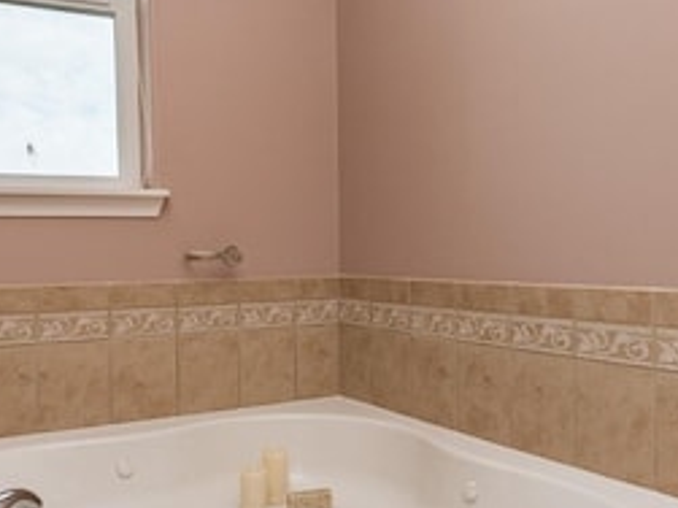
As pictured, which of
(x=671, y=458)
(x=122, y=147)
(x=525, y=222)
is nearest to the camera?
(x=671, y=458)

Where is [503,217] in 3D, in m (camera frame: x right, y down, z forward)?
(0.39, -0.09, 1.85)

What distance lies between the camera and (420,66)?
2077mm

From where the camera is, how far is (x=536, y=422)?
1.76 metres

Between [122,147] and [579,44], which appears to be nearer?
[579,44]

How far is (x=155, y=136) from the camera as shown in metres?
2.11

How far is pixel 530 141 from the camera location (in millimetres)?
1771

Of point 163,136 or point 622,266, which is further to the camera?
point 163,136

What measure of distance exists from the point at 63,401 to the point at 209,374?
0.42 m

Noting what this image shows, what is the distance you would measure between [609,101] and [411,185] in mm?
642

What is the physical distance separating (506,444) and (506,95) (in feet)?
2.75

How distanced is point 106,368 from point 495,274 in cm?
107

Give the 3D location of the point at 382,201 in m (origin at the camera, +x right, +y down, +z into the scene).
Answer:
(0.12, -0.15, 2.24)

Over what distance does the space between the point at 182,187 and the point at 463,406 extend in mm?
991

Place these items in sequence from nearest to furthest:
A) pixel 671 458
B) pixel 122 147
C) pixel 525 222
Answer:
1. pixel 671 458
2. pixel 525 222
3. pixel 122 147

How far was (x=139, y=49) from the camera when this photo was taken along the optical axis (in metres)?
2.12

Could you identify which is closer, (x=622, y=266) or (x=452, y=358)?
(x=622, y=266)

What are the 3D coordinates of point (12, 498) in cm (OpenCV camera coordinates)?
(-53, 40, 119)

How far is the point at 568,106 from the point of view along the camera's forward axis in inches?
66.3

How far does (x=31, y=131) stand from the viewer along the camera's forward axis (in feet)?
6.57

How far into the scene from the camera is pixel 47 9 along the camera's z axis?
203cm

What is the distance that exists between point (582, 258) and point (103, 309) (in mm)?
1235

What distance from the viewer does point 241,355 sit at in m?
2.24
